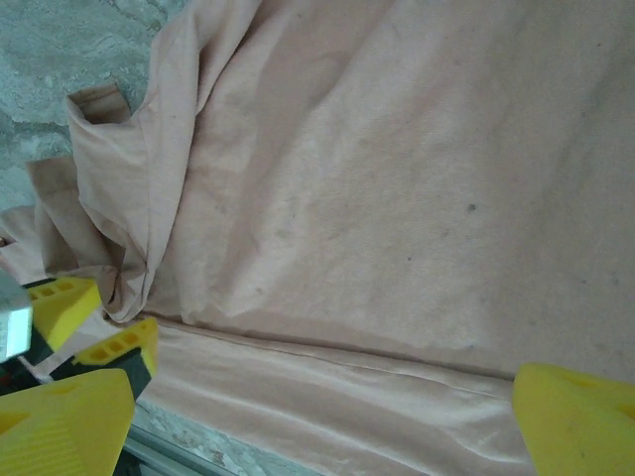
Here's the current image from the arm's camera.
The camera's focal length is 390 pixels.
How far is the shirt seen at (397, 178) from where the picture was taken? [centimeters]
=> 20.9 cm
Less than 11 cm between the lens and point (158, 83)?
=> no
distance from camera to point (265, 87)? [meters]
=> 0.234 m
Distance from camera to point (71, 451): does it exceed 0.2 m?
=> no
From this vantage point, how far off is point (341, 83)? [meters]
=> 0.210 m
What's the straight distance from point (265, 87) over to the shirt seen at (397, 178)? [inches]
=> 3.9 in
